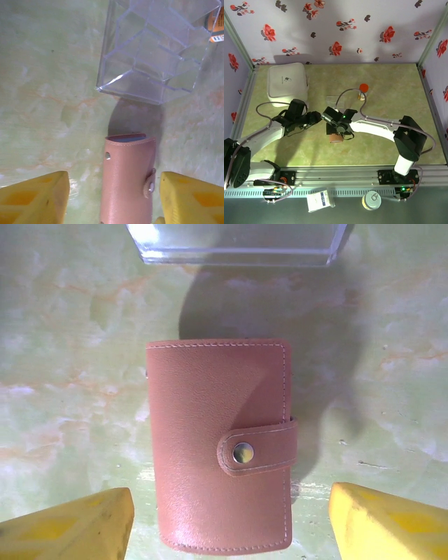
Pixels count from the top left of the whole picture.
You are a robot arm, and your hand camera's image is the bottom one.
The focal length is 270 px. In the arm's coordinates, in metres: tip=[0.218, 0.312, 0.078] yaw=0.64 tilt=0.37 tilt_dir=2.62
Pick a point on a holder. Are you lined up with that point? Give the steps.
Holder: at (220, 442)
Going straight down, the gripper lands at: (241, 465)
Gap right in the picture ≈ -0.009 m
Gap up in the picture ≈ 0.011 m
Picture right, in the arm's axes = (cos(yaw), sin(yaw)) = (cos(0.64), sin(0.64)) = (0.802, 0.597)
Picture up, in the arm's axes = (-sin(yaw), cos(yaw)) = (-0.597, 0.802)
Move = gap right × picture right + gap up × picture up = -0.009 × (0.802, 0.597) + 0.011 × (-0.597, 0.802) = (-0.014, 0.003) m
Goal = tip + move = (0.218, 0.312) + (-0.014, 0.003) = (0.204, 0.315) m
Distance to move = √((-0.014)² + 0.003²) = 0.014 m
Lined up (within 0.02 m)? 0.014 < 0.02, so yes
